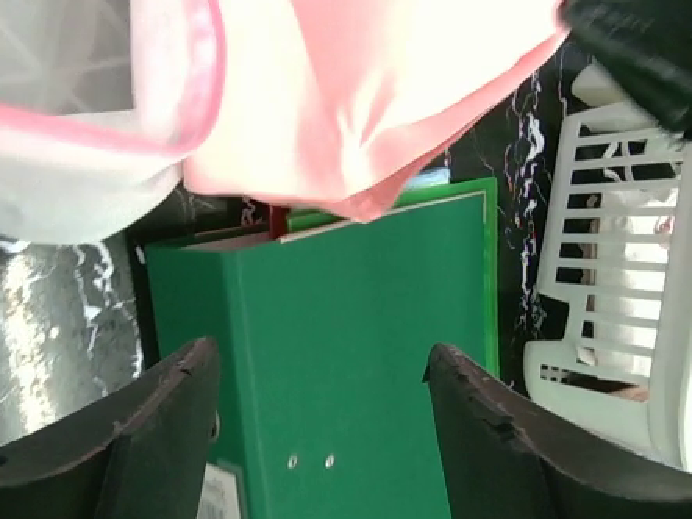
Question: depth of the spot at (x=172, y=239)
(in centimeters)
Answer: It's about 33.3 centimeters away.

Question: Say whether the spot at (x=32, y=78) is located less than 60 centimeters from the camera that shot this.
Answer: yep

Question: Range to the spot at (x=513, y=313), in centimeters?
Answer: Close to 56.4 centimeters.

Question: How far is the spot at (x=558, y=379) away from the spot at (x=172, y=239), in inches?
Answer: Close to 14.6 inches.

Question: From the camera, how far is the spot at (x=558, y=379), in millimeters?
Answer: I'd say 541 millimeters.

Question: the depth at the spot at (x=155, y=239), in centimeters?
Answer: The depth is 33.4 centimeters.

